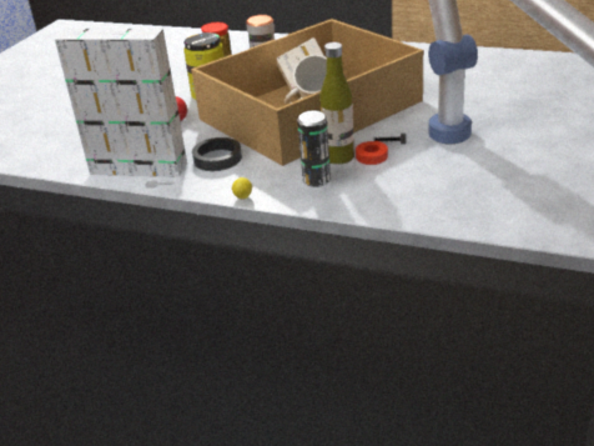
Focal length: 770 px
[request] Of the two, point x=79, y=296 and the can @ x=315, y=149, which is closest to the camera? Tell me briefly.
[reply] The can @ x=315, y=149 is closest.
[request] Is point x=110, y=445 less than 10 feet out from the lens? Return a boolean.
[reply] true
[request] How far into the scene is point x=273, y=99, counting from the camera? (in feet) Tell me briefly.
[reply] I'd say 5.8 feet.
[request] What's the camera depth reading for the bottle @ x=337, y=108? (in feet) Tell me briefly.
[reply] Roughly 4.7 feet.
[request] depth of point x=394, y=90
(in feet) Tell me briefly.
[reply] Roughly 5.4 feet from the viewpoint.
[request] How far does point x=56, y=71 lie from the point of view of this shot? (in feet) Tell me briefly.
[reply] Close to 6.6 feet.
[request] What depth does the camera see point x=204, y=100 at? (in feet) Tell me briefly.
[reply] Somewhere near 5.4 feet.
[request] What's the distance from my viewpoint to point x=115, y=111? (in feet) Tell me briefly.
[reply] Estimated at 4.7 feet.
